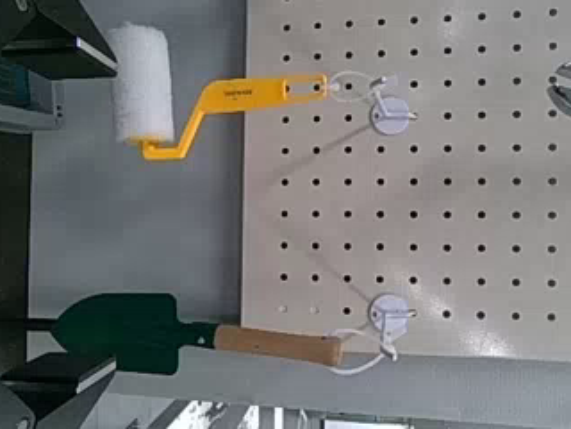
Q1. Depth check: which is nearer the camera, the point at (264, 328) or the point at (113, 177)? Answer in a sentence.
A1. From the camera's viewpoint, the closer of the point at (264, 328) and the point at (113, 177) is the point at (264, 328).

Q2. What depth does the camera see the point at (430, 254) at? Answer in a sentence.
A2. Measured from the camera, the point at (430, 254) is 33.3 centimeters away.

Q3. Please determine whether the point at (550, 326) is closer to the camera than the point at (402, 381). Write 1 for yes and 0 for no.
A3. 1

